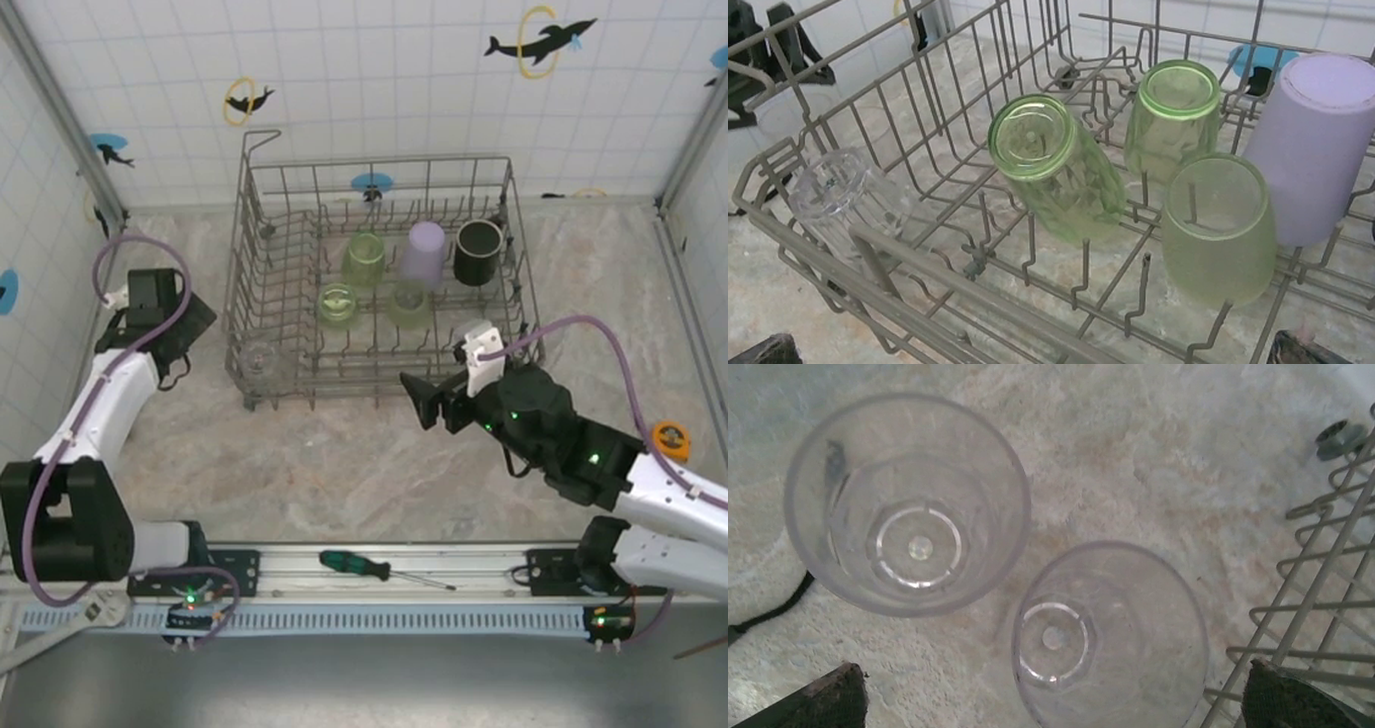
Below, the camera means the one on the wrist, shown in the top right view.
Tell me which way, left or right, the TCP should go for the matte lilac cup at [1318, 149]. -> Right, judging by the image.
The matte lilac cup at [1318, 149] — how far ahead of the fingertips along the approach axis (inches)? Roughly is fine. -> 9 inches along the approach axis.
